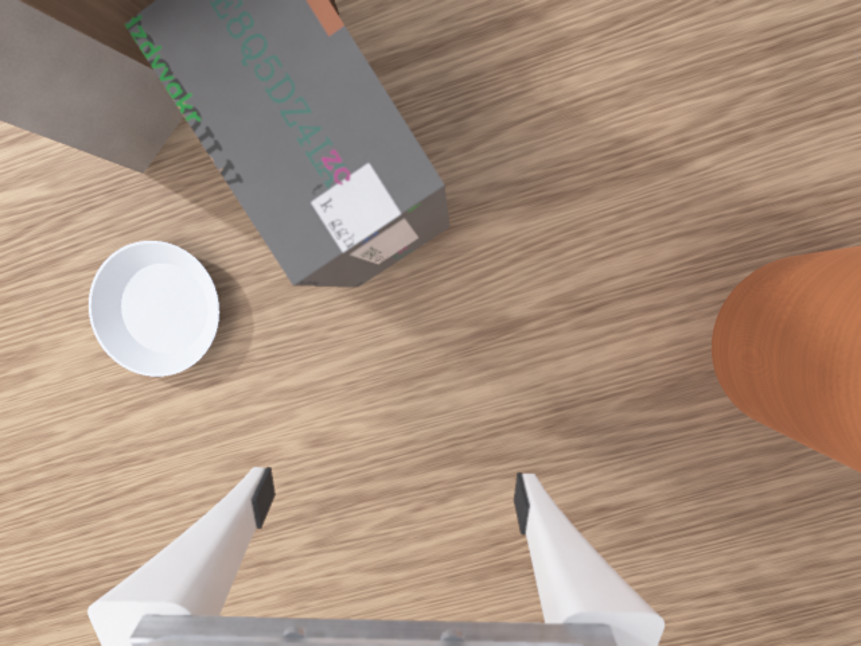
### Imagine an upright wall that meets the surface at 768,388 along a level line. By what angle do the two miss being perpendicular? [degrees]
88

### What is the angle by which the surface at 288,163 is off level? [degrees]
0

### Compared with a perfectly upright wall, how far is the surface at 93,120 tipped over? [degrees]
0

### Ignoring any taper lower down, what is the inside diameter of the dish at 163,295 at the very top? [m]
0.063

